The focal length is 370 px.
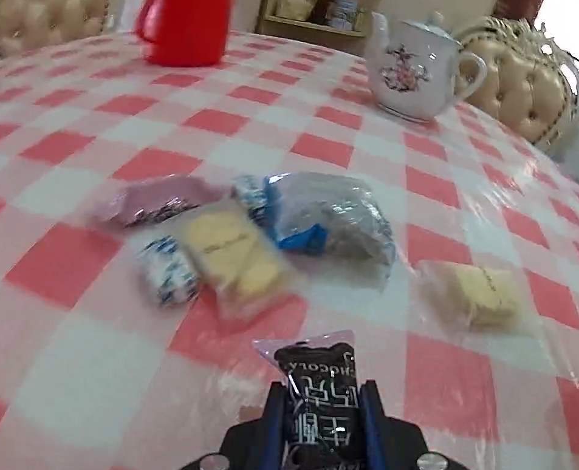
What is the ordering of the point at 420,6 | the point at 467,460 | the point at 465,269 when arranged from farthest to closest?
the point at 420,6, the point at 465,269, the point at 467,460

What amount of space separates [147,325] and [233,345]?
0.043 m

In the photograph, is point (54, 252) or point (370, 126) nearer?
point (54, 252)

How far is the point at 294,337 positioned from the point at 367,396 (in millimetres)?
76

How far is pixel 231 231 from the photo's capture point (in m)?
0.200

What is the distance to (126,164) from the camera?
0.898ft

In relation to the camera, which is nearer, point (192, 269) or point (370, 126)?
point (192, 269)

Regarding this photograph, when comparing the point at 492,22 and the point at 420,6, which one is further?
the point at 420,6

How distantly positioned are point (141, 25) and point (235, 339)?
51.1 cm

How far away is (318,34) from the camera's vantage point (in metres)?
1.193

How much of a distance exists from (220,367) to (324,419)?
0.228 ft

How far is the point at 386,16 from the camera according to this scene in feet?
4.043

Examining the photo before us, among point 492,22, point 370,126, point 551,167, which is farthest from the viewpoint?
point 492,22

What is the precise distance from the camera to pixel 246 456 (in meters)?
0.078

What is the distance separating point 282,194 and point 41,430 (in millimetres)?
180

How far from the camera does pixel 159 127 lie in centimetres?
33.5

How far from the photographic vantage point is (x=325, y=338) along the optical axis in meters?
0.125

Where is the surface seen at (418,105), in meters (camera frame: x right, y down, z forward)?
(0.173, -0.187, 0.481)

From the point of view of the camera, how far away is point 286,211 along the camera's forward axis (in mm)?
214

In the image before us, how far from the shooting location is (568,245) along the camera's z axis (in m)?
0.340

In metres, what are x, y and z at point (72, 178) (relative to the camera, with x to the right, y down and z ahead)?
(-0.164, -0.049, 0.248)

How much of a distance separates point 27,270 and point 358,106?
452 millimetres

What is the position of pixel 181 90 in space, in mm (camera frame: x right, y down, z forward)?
(-135, -184, 432)
